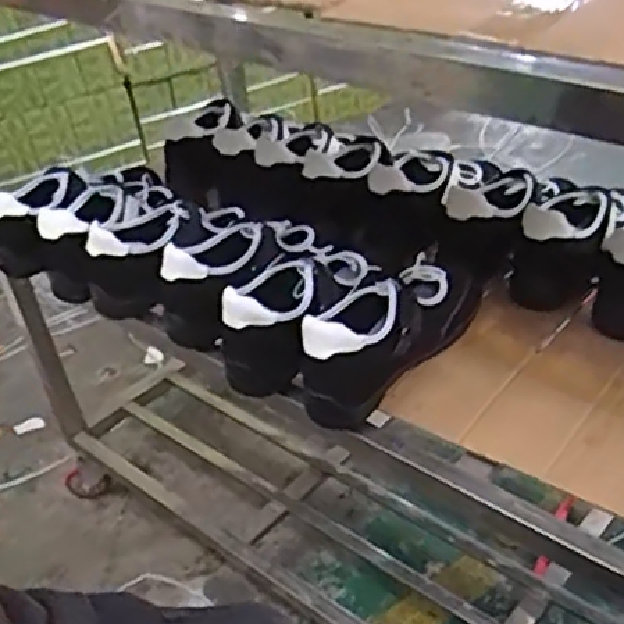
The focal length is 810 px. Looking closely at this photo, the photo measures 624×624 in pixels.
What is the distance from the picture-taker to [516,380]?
2.533 ft

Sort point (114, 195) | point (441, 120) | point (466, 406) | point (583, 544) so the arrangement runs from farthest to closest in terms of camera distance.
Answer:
1. point (441, 120)
2. point (114, 195)
3. point (466, 406)
4. point (583, 544)

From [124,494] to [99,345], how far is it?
498 mm

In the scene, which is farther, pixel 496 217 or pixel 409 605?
pixel 409 605

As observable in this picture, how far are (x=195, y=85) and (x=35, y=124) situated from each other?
1.567 feet

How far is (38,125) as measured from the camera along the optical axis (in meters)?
2.234

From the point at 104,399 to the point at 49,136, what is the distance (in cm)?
87.1

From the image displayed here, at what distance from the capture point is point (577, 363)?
2.525ft

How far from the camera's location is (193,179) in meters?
1.159

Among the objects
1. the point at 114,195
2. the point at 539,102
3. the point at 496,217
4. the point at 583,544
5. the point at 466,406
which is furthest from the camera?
the point at 114,195

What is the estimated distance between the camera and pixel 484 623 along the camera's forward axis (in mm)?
961

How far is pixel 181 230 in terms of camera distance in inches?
36.66

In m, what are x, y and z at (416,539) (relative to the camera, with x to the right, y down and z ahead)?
(0.159, 0.348, 1.212)

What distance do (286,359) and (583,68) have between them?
0.457 metres

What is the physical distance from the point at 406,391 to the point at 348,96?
2181 millimetres

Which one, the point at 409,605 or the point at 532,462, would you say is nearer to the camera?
the point at 532,462

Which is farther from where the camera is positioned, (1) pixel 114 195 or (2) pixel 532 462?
(1) pixel 114 195

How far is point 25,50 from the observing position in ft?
7.337

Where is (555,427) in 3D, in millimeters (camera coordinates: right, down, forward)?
(221, 105, 713)

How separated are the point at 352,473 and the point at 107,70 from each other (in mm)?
1490

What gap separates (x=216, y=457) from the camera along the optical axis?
1.280 meters

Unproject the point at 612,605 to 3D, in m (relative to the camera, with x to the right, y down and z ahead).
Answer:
(0.363, 0.356, 0.941)

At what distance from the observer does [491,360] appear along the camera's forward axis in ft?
2.645
